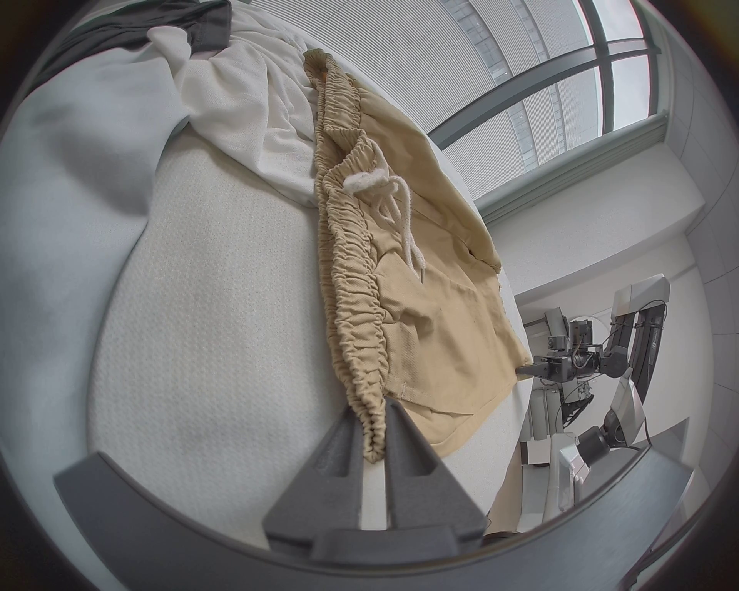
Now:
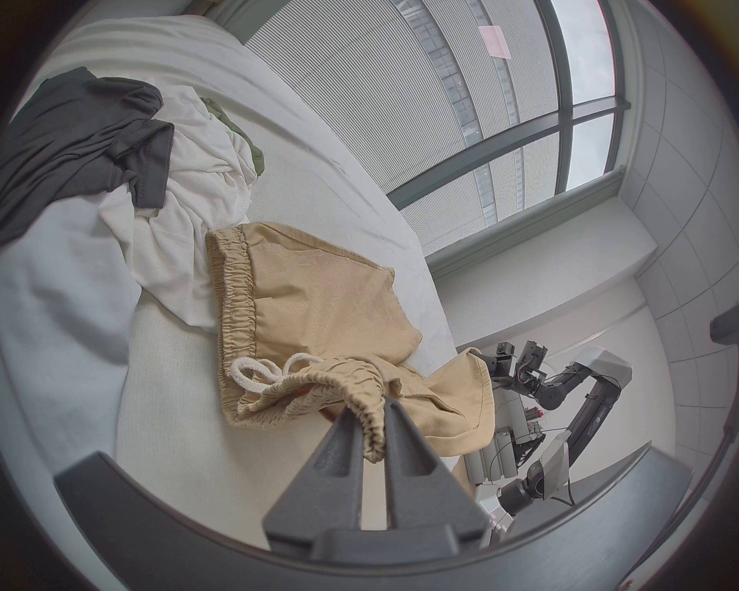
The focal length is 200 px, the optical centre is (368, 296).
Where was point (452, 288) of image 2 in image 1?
[499, 236]
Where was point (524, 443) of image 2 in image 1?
[572, 402]
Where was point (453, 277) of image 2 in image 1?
[500, 225]
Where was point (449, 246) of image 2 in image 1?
[492, 193]
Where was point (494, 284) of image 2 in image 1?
[541, 233]
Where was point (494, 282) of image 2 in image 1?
[541, 230]
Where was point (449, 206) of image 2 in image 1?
[488, 149]
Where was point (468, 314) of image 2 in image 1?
[516, 265]
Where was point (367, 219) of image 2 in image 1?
hidden
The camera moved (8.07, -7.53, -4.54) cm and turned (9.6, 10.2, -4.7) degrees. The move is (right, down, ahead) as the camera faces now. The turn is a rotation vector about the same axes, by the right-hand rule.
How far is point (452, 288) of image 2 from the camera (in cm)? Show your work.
Match in image 1: (499, 236)
Lens distortion: too large to triangulate
Estimated depth ≈ 206.4 cm
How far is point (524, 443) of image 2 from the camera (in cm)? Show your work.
Match in image 1: (572, 402)
Lens distortion: too large to triangulate
Estimated depth ≈ 147.7 cm
